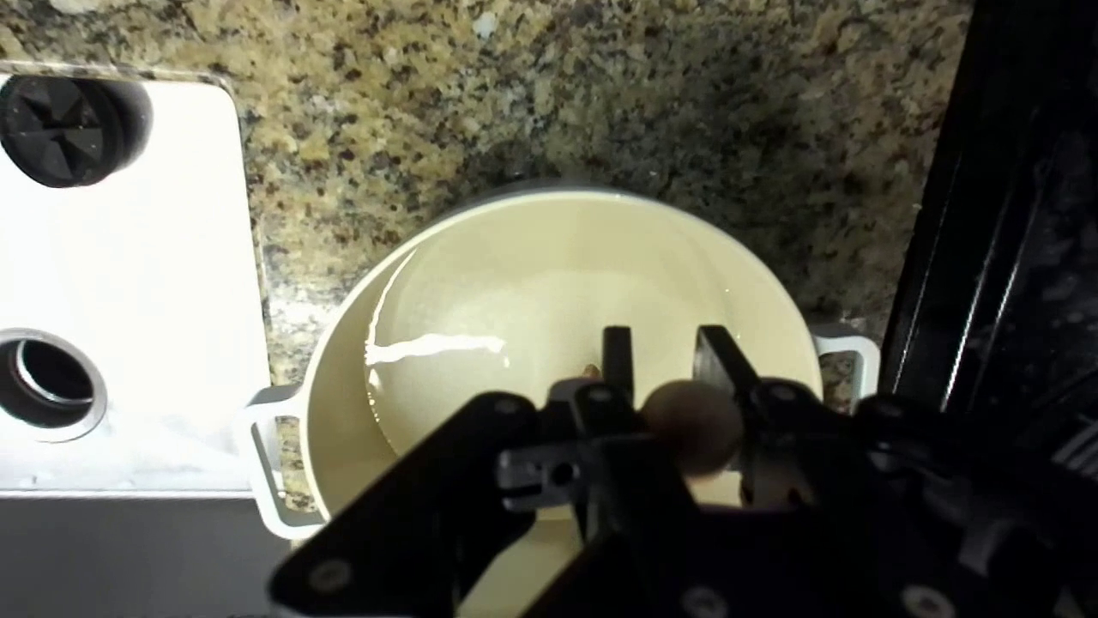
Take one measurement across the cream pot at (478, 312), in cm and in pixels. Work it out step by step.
True size ≈ 23.8 cm
Edge pixels: (253, 403), (771, 272)
Size in pixels = sqrt((771 - 253)^2 + (403 - 272)^2) = 534 px
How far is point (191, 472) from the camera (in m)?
0.589
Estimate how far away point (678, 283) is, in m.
0.371
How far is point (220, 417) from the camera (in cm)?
57.2
